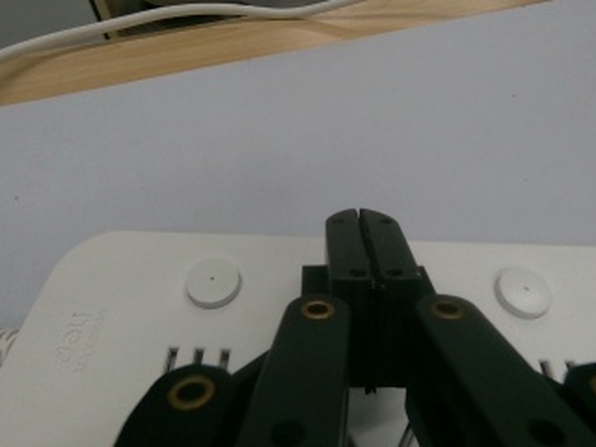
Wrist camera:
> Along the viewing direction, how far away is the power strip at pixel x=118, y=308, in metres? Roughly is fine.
0.11
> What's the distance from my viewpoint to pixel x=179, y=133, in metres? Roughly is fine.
0.20
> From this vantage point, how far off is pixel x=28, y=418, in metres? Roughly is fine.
0.09
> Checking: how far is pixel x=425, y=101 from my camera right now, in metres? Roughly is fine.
0.21
